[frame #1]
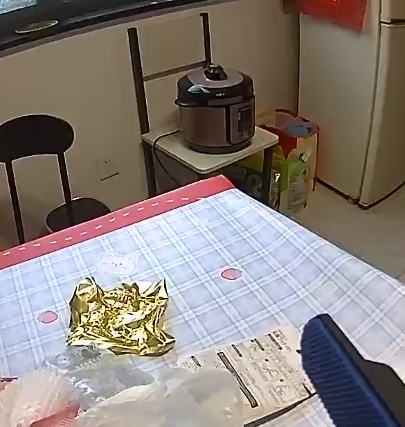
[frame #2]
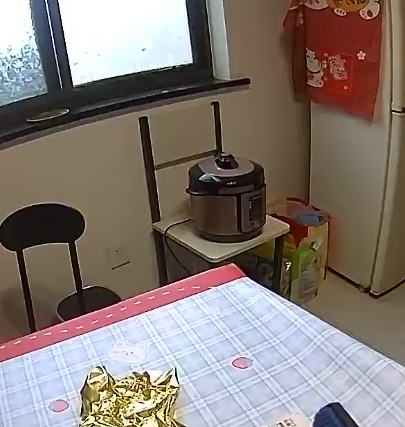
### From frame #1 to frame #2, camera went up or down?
Up

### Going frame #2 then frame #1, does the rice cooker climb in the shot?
Yes

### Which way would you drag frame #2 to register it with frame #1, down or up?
Up

